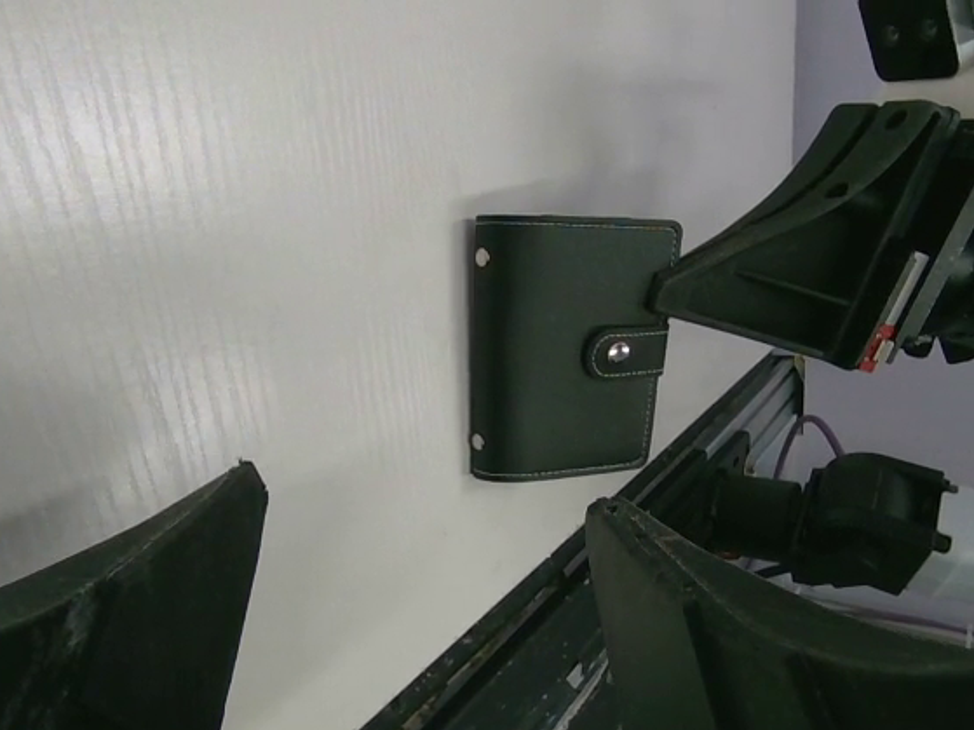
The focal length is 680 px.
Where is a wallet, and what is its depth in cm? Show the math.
Position in the image: (570, 344)
Edges: (568, 476), (576, 218)
Span in pixels = sqrt((576 - 568)**2 + (476 - 218)**2) = 258 px
Actual span ~ 10.3 cm
Depth = focal length * actual span / span in pixels = 680 * 10.3 / 258 = 27.1 cm
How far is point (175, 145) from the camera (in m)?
0.17
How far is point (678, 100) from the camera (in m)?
0.42
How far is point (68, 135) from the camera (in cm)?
14.9
